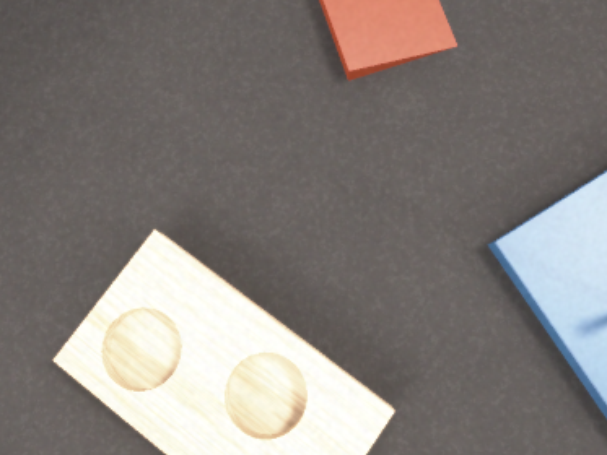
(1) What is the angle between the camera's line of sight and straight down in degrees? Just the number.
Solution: 9
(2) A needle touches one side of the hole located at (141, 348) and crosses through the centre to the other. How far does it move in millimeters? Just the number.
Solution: 32
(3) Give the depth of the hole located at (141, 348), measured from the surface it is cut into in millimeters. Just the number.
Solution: 11
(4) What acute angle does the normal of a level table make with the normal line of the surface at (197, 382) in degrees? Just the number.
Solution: 0
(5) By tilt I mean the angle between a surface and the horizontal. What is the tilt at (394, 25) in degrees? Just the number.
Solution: 12
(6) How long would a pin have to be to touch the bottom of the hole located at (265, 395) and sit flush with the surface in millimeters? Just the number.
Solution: 12
